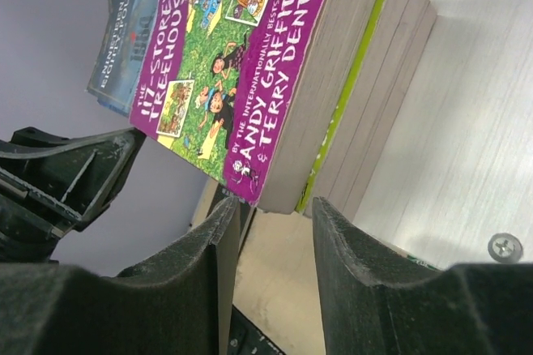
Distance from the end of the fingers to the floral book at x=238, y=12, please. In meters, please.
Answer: 0.114 meters
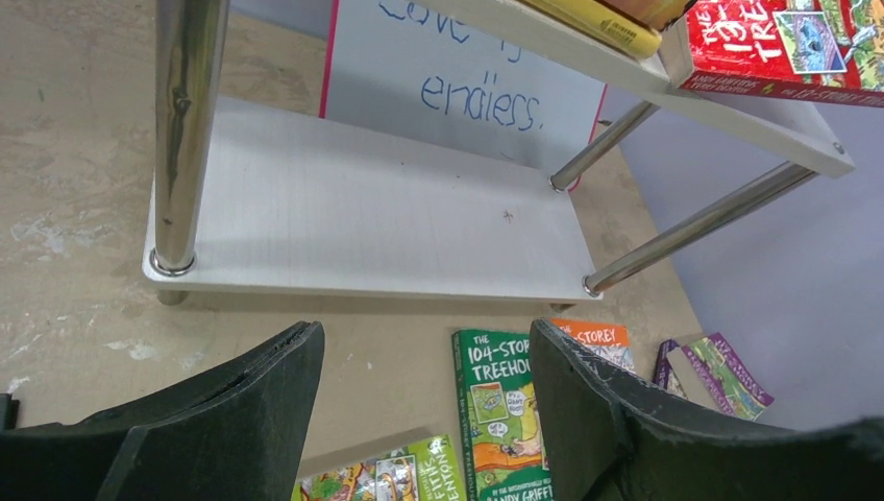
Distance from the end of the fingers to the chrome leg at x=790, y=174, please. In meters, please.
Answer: 0.390 meters
